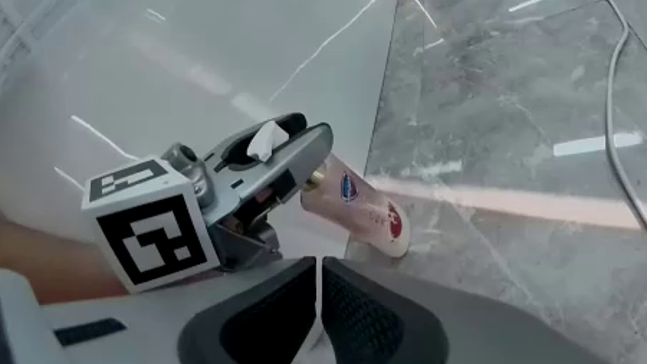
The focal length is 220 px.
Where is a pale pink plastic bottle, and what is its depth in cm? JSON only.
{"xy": [355, 202], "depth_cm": 24.4}
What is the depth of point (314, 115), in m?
0.386
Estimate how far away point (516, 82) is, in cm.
26.2
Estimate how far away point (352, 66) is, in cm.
48.0
